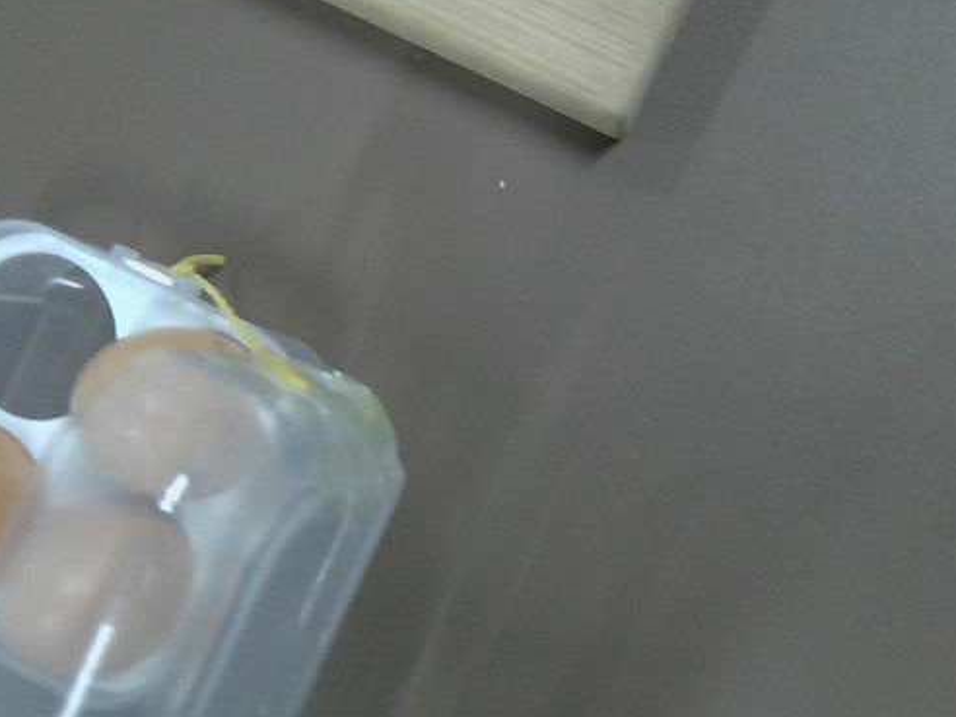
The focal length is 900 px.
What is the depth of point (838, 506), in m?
0.247
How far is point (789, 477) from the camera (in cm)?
24.8
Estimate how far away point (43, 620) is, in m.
0.199
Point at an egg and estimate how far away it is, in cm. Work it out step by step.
Location: (86, 589)
Opposite edges: (83, 506), (98, 674)
Span in pixels = sqrt((98 - 83)**2 + (674 - 506)**2) = 169 px
Physical span ~ 3.8 cm
Distance from the camera = focal length * physical span / span in pixels = 900 * 3.8 / 169 = 20.2 cm
